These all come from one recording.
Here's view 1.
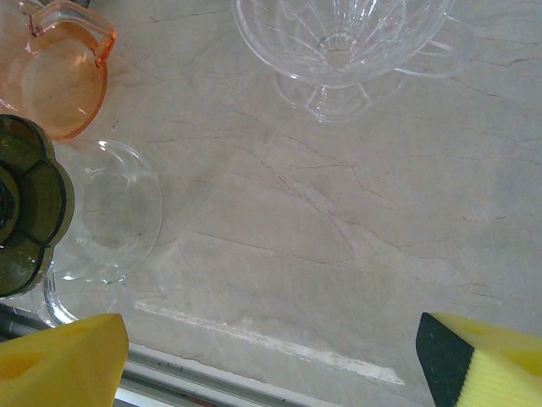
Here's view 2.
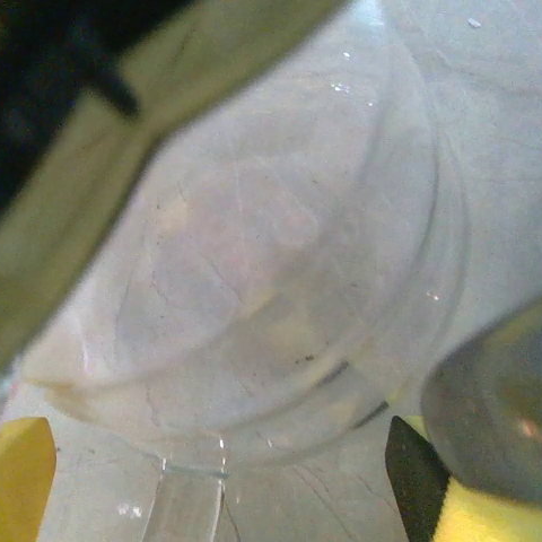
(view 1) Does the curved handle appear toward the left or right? Right.
